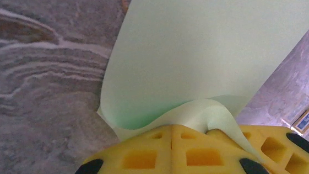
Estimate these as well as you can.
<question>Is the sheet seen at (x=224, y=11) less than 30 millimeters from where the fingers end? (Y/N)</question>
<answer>N</answer>
